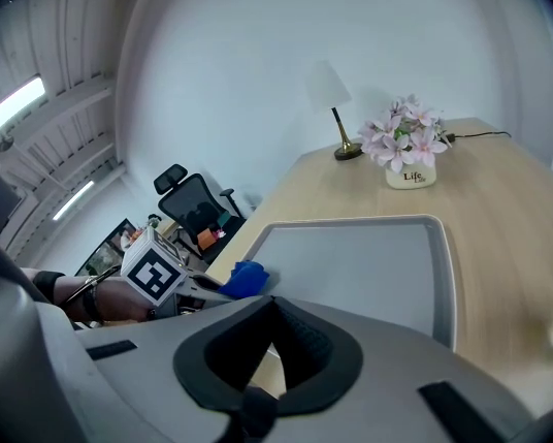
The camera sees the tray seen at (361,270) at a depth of 22.0 centimetres.
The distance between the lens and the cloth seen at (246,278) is 27.6 centimetres.
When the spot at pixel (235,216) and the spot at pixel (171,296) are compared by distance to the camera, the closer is the spot at pixel (171,296).
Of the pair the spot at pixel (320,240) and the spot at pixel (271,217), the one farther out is the spot at pixel (271,217).
